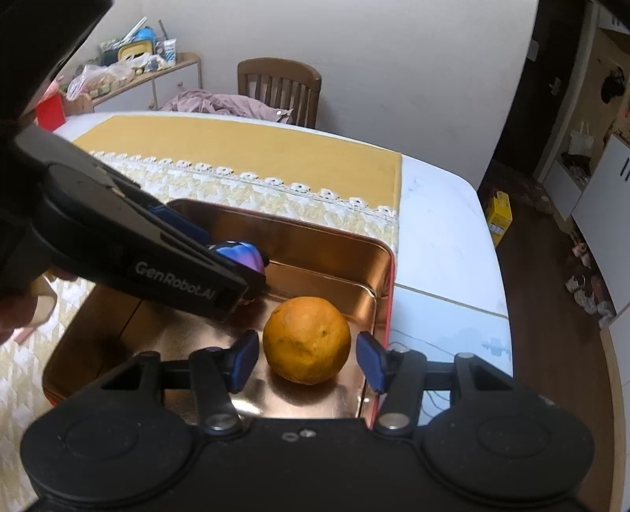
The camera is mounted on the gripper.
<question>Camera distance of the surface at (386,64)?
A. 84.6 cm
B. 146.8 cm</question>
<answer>A.</answer>
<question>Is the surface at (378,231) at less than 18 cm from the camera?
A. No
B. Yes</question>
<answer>A.</answer>
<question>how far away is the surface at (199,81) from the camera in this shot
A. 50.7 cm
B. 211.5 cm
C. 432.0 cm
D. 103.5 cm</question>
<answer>D.</answer>
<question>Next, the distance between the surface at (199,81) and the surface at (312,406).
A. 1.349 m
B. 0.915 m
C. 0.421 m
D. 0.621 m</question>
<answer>A.</answer>
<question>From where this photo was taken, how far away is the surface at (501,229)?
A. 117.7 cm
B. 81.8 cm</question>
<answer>A.</answer>
